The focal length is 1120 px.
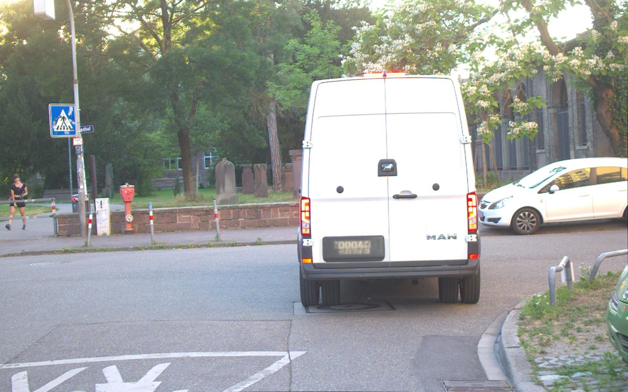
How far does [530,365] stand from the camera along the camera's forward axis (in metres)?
8.74

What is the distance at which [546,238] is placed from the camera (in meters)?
23.3

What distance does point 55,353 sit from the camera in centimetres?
1045

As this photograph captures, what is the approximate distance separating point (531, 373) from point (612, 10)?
20.1m

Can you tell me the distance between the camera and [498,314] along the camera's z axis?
1244 cm

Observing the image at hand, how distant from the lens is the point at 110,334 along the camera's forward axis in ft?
37.6

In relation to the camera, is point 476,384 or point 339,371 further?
point 339,371

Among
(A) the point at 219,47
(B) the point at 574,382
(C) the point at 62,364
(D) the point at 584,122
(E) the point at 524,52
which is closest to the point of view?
(B) the point at 574,382

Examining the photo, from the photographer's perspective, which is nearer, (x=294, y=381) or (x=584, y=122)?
(x=294, y=381)

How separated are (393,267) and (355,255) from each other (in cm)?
42

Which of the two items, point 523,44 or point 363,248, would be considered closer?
point 363,248

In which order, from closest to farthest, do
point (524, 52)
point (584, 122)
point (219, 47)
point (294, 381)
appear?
point (294, 381) < point (524, 52) < point (584, 122) < point (219, 47)

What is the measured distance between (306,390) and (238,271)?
1001cm

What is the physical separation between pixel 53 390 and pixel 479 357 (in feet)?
11.9

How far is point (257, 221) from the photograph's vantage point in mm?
28514

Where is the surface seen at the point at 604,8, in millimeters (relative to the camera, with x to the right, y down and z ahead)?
(7416, -4645, 28419)

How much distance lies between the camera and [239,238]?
26519mm

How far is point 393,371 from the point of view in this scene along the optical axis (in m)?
9.18

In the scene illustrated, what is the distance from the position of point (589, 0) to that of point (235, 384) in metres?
21.3

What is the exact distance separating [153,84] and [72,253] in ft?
65.1

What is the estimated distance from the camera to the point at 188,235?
27919 millimetres

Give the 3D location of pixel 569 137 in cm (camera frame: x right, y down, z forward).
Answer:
(1117, -237, 4851)

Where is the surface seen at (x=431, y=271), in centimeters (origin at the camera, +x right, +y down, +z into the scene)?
(124, 83, 1165)
